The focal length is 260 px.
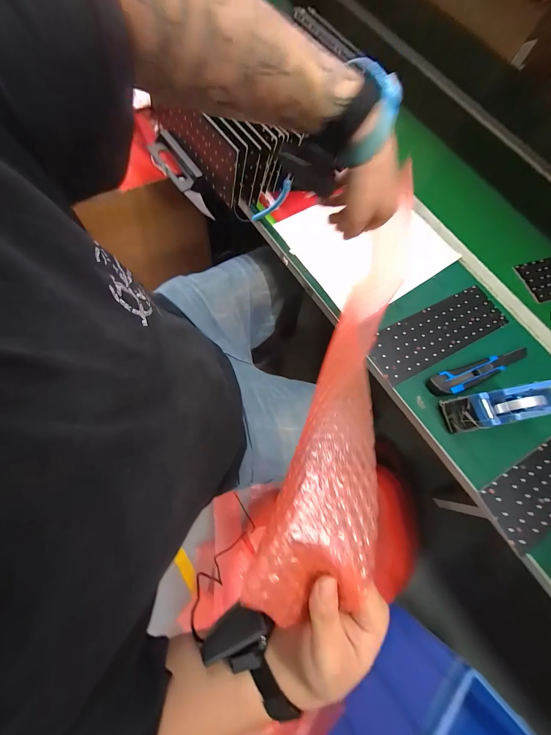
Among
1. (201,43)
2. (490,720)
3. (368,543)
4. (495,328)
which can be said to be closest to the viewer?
(368,543)

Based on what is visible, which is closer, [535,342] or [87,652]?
[87,652]

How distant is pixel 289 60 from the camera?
21.6 centimetres

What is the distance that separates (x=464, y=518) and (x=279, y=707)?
121.9 centimetres

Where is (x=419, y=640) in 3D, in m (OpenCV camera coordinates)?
(0.406, 0.773, 0.749)

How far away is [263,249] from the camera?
2.121ft

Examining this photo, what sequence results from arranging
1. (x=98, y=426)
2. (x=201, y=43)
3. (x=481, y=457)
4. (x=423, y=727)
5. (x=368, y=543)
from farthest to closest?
(x=423, y=727)
(x=481, y=457)
(x=201, y=43)
(x=368, y=543)
(x=98, y=426)

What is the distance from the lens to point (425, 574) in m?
1.020

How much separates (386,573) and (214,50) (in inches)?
49.57

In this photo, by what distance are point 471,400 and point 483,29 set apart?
1385mm

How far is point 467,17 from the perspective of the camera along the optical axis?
2.978ft

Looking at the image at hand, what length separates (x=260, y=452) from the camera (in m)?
0.480

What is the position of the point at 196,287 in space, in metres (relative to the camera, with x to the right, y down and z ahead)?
(-0.157, -0.160, 0.529)

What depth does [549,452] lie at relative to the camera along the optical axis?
0.421 metres

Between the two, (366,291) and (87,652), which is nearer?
(87,652)

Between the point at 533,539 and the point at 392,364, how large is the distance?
30.7 cm

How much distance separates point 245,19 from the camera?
19.8 centimetres

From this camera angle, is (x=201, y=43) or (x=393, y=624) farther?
(x=393, y=624)

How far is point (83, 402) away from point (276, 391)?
40.2 centimetres

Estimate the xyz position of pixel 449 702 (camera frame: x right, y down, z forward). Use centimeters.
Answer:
(40.2, 77.5, 61.2)

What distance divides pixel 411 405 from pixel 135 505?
1.314 feet

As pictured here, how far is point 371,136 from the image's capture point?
0.247m

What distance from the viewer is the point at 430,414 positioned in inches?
16.75
